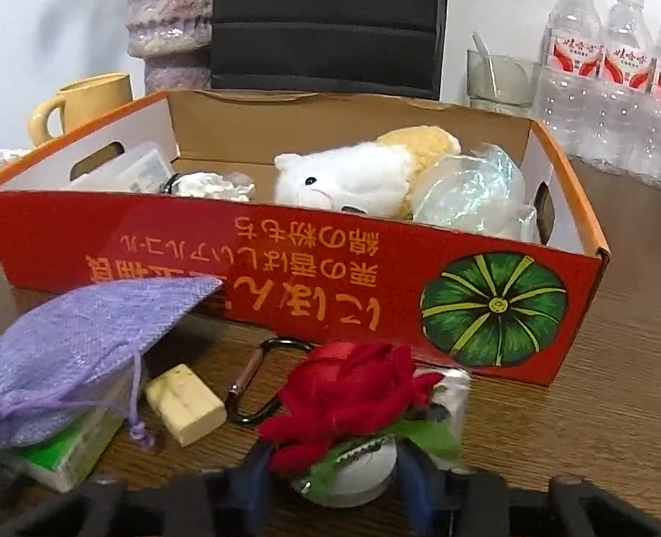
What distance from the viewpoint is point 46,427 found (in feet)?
0.432

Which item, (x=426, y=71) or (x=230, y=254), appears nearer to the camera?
(x=230, y=254)

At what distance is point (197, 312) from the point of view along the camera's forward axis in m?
0.233

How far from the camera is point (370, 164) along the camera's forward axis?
0.916 ft

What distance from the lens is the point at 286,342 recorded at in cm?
21.8

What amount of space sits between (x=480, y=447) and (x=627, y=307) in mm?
162

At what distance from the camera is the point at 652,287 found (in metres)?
0.281

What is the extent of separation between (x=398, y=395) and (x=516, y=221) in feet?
0.526

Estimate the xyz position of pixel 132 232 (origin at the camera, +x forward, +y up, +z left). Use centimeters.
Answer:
(21.0, 1.9, 9.2)

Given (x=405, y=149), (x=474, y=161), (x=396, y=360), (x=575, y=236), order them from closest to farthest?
(x=396, y=360) < (x=575, y=236) < (x=474, y=161) < (x=405, y=149)

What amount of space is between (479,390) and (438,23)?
1.256ft

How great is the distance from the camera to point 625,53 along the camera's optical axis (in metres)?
0.418

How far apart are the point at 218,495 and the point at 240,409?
3.98 inches

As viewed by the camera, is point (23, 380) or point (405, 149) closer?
point (23, 380)

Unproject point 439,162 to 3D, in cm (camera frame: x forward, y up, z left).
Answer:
(27.4, 6.4, -6.3)

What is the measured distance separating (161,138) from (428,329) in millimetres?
328

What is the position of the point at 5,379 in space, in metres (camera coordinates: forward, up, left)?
(0.140, -0.035, 0.117)

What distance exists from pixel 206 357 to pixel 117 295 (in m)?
0.051

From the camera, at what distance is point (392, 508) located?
0.150 m

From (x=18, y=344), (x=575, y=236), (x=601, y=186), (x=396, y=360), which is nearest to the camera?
(x=396, y=360)

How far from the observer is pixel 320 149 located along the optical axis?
0.407m

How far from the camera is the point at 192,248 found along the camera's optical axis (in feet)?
0.677
